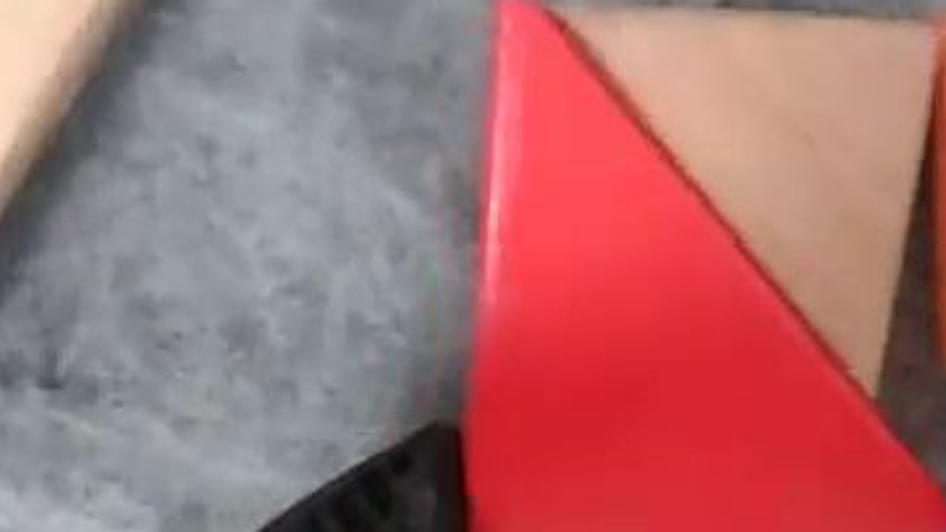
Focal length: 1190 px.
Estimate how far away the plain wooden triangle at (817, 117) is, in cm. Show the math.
Physical size ≈ 2.3 cm
Edge pixels: (714, 202), (930, 27)
Size in pixels = √((930 − 714)² + (202 − 27)²) = 278 px
Distance from the camera = focal length × physical size ÷ size in pixels = 1190 × 2.3 ÷ 278 = 9.8 cm
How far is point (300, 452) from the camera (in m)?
0.118
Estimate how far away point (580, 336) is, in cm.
10.4
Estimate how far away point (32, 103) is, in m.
0.097
